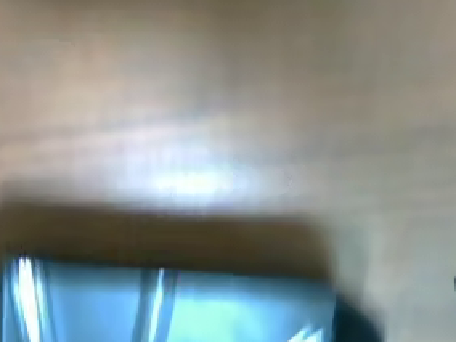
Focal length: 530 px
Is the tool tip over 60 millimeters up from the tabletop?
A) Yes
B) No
A)
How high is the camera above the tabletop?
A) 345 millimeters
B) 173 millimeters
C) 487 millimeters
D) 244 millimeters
D)
